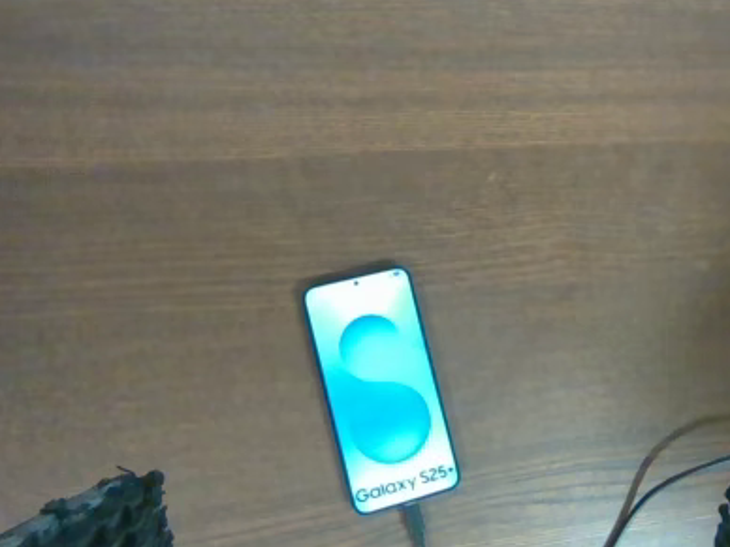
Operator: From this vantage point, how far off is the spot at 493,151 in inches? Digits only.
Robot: 17.9
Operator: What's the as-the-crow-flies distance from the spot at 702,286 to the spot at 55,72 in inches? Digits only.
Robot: 19.3
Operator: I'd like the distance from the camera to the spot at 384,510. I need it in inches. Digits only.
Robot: 16.2
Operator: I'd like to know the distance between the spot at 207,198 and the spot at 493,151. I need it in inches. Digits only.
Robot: 8.2
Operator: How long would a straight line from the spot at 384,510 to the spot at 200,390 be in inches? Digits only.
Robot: 5.8
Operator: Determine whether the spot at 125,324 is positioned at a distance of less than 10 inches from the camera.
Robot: no
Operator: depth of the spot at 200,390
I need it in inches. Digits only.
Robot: 16.5
